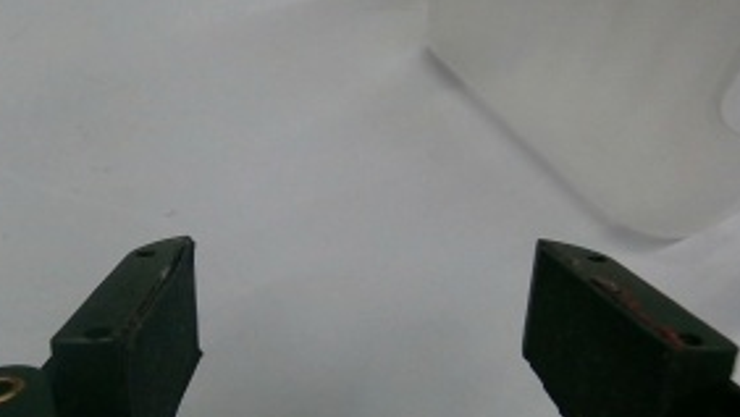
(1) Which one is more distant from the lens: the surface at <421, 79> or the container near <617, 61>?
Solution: The surface at <421, 79>.
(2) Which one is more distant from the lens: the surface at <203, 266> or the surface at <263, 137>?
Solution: The surface at <263, 137>.
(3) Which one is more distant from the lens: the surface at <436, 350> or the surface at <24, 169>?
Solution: The surface at <24, 169>.
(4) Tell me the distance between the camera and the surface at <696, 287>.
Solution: Approx. 184 millimeters.
